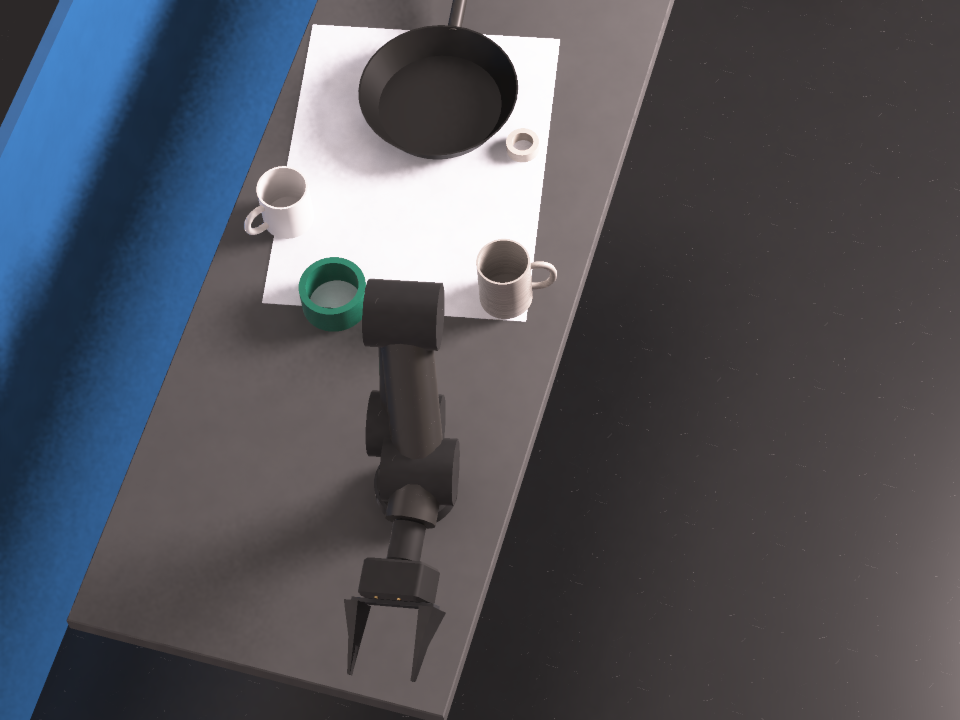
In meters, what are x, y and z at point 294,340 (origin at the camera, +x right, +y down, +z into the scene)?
(-0.266, -0.028, 3.506)

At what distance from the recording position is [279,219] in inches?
139.68

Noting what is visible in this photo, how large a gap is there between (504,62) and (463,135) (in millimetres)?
130

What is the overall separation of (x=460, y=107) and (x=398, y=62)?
0.408ft

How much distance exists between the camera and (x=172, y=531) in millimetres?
3365

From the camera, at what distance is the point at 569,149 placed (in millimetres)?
3646

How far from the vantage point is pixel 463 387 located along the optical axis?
11.331ft

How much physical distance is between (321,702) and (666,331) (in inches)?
36.87

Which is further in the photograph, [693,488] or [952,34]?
[952,34]

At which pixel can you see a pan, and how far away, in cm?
[438, 89], 370.7 cm

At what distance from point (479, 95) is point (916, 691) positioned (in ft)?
4.166

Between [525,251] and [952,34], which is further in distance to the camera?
[952,34]

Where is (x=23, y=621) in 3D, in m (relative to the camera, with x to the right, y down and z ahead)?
(-0.750, 0.430, 4.022)

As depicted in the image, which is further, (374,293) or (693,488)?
(693,488)

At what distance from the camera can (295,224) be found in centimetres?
356.5

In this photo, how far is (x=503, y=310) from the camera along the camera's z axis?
3484mm

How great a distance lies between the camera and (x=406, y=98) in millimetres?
3702

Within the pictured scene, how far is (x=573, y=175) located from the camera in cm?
362.2
